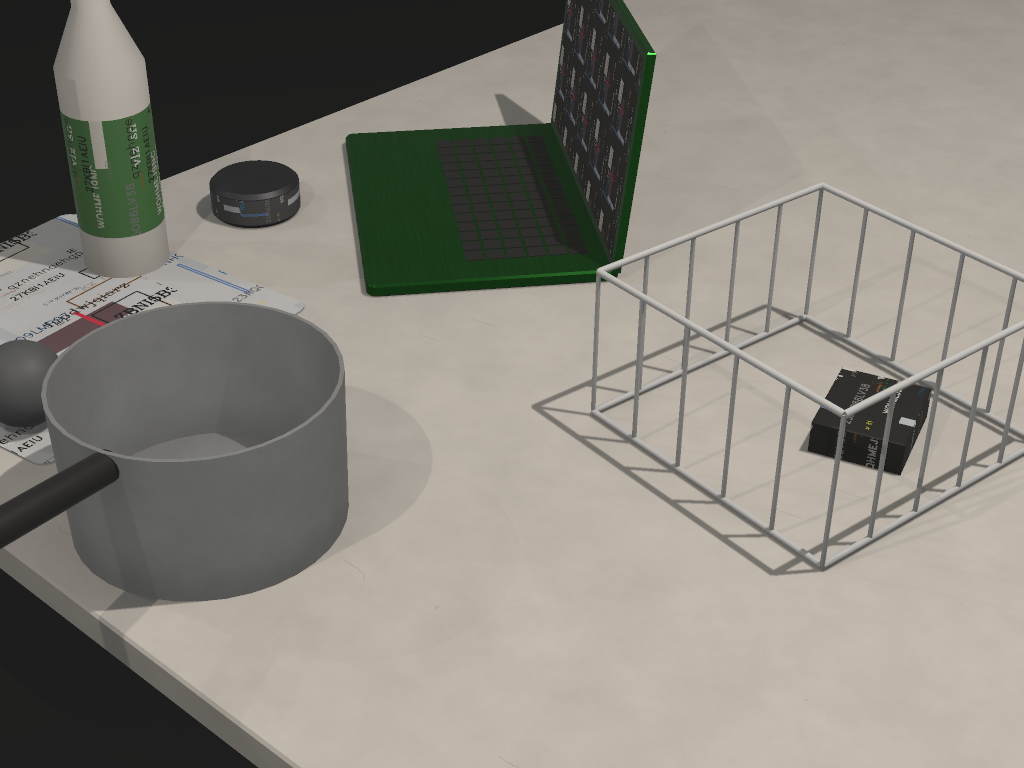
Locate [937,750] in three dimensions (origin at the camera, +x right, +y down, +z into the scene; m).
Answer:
(0.251, 0.216, 0.920)

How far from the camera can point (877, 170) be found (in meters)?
1.60

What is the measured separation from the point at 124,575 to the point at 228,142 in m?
2.41

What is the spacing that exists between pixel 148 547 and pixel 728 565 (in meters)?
0.39

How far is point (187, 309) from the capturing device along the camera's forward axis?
1128 millimetres

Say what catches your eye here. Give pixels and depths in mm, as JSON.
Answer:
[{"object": "pot", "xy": [188, 411], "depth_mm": 1171}, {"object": "ball", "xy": [23, 382], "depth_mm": 1153}]

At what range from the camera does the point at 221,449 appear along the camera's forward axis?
3.829ft

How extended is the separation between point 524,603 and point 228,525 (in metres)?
0.20

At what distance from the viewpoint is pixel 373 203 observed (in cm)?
149.9

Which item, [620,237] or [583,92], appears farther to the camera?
[583,92]

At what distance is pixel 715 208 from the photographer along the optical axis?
1521 millimetres

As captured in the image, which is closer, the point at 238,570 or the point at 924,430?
the point at 238,570

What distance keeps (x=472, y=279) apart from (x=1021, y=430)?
47.9 centimetres

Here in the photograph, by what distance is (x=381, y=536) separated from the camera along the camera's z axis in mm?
1087

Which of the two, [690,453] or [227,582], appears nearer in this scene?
[227,582]

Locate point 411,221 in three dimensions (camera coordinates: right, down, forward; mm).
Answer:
(-94, -153, 1467)

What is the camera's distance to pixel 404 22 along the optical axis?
12.964ft

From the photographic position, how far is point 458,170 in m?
1.56
